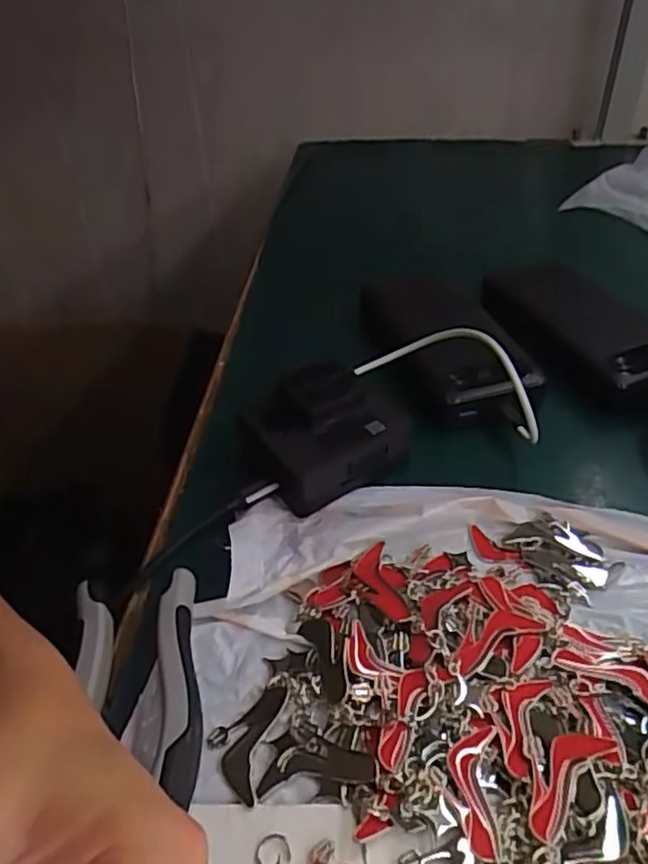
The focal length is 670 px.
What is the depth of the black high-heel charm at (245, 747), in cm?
27.1
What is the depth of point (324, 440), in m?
0.358
